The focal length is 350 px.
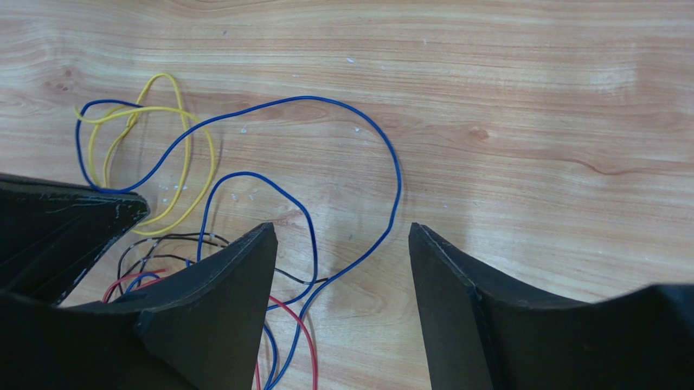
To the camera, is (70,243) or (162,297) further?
(70,243)

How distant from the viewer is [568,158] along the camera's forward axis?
169mm

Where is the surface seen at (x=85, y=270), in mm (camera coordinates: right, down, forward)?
(-130, 39, 175)

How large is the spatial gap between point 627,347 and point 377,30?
0.629ft

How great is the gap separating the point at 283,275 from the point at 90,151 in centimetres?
16.1

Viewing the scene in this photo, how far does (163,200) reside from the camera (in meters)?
0.219

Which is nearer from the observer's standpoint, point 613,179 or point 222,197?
point 613,179

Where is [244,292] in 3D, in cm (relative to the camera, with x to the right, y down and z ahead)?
(-2.9, 2.9, 10.4)

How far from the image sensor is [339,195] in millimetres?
194

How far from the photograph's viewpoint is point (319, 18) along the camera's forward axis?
0.669 feet

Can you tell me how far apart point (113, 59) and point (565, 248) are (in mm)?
297

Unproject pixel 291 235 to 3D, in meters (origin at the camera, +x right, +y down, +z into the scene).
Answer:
(-0.029, 0.024, 0.198)

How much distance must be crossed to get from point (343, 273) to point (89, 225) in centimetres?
13.4

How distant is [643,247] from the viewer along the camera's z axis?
159mm

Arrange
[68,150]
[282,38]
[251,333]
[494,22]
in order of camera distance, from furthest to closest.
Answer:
[68,150], [282,38], [494,22], [251,333]

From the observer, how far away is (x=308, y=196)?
198 millimetres

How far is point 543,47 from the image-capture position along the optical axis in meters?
0.175

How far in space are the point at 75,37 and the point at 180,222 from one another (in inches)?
6.29

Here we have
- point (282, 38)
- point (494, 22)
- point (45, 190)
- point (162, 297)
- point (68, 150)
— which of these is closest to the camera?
point (162, 297)

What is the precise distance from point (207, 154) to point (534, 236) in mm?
188

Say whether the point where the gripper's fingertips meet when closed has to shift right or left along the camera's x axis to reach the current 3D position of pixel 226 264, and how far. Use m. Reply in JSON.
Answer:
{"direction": "left", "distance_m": 0.032}

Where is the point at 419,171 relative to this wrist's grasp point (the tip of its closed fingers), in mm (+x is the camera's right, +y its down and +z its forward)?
(41, -29, 35)

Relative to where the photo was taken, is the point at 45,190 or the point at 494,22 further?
the point at 494,22

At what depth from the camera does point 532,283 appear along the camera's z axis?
0.554 ft

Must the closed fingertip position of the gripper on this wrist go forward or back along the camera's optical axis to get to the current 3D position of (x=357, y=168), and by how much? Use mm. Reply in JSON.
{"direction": "forward", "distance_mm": 43}

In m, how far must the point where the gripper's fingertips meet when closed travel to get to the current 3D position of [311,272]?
0.054

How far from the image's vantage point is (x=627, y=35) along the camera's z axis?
6.57 inches
